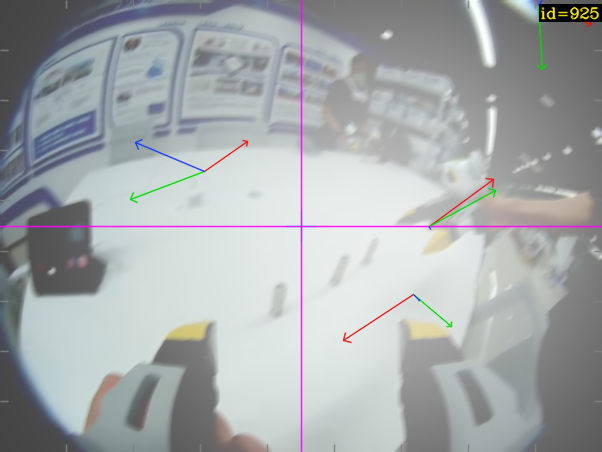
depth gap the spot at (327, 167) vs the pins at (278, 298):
71.2 centimetres.
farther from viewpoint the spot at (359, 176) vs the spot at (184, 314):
The spot at (359, 176).
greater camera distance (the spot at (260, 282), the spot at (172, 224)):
The spot at (172, 224).
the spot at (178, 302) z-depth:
22.7 centimetres.
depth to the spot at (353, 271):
35.8 centimetres.
